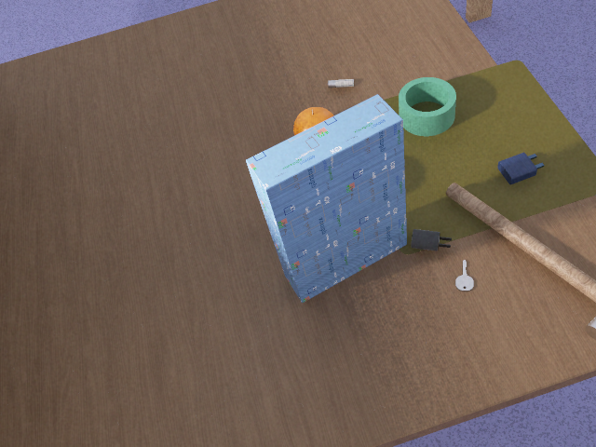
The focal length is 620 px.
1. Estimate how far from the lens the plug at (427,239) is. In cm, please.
The camera is 94.1 cm from the plug at (427,239).
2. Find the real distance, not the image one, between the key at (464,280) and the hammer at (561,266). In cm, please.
Just about 13.7 cm.
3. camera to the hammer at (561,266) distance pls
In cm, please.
Close to 87.9 cm.
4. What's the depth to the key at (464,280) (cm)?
91.4 cm, roughly.
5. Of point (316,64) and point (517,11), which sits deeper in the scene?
My answer is point (517,11).
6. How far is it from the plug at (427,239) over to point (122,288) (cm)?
roughly 49.2 cm
